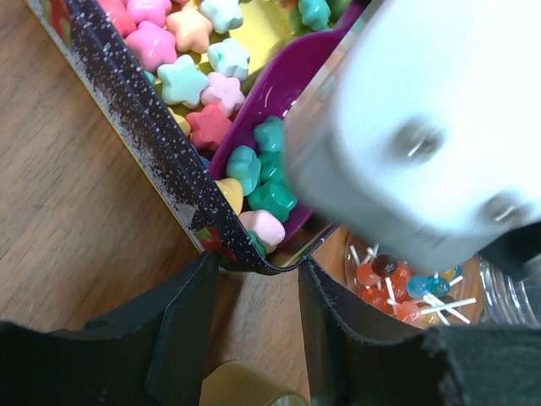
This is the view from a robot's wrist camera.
<question>How far does point (117, 222) lie from the point of view of this shot?
A) 24.0 centimeters
B) 38.8 centimeters
C) 62.9 centimeters
D) 14.8 centimeters</question>
<answer>D)</answer>
<question>How far does point (177, 348) lie from the point of view of this shot?
A) 17.4 centimeters
B) 3.9 centimeters
C) 8.2 centimeters</question>
<answer>C)</answer>
<question>How far does point (246, 238) lie from the point of view of this shot?
A) 32.0 centimeters
B) 19.8 centimeters
C) 51.6 centimeters
D) 12.3 centimeters</question>
<answer>D)</answer>
<question>How far does point (127, 19) lie from the point of view of this shot?
A) 15.0 centimeters
B) 27.7 centimeters</question>
<answer>A)</answer>
<question>How far does point (56, 54) lie from the point of view of this shot?
A) 7.8 centimeters
B) 4.2 centimeters
C) 2.2 centimeters
D) 14.6 centimeters</question>
<answer>D)</answer>
<question>How far does point (75, 195) lie from the point of view of this shot?
A) 6.8 centimeters
B) 14.1 centimeters
C) 3.3 centimeters
D) 1.6 centimeters</question>
<answer>B)</answer>
<question>How far away from the viewer does point (119, 38) sit?
A) 21.6 centimeters
B) 10.8 centimeters</question>
<answer>B)</answer>
